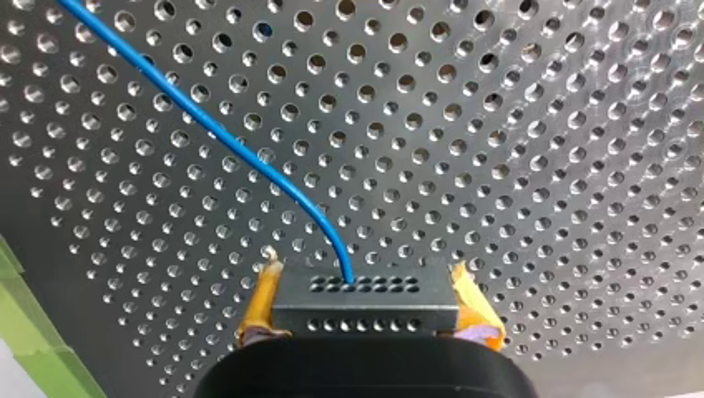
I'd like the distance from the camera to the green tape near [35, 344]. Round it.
34 cm.

